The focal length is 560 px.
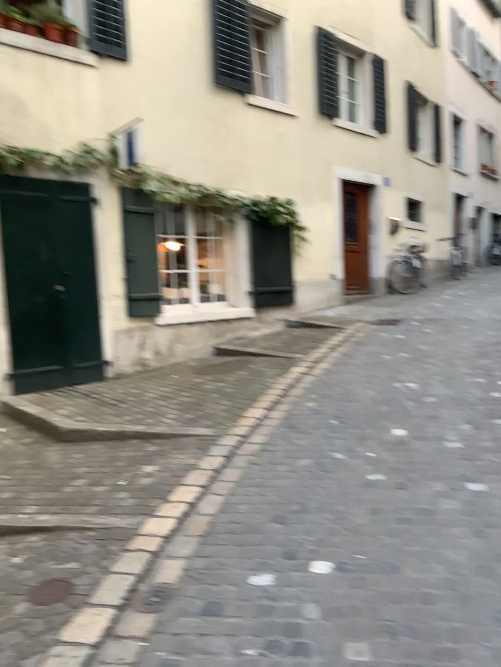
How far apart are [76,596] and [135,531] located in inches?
22.1

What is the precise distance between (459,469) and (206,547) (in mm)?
1563

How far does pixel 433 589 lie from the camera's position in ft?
7.50

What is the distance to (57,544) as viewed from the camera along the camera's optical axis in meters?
2.86

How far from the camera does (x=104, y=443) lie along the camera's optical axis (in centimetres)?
432

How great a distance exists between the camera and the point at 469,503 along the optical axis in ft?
9.55

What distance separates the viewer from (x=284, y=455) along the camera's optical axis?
380cm

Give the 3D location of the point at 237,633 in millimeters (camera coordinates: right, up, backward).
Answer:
(-54, -1157, -2146)

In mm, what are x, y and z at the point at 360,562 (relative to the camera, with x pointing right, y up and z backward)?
(485, -1035, -2502)

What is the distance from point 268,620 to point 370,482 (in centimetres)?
127

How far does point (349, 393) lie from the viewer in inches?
196

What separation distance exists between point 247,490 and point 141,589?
40.0 inches

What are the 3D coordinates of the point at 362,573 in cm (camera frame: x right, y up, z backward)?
(48, -105, -243)

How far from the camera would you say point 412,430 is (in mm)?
3984

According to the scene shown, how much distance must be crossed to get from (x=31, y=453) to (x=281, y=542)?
7.80 ft

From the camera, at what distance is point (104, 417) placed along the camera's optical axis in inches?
190

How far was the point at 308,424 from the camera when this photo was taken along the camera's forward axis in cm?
434
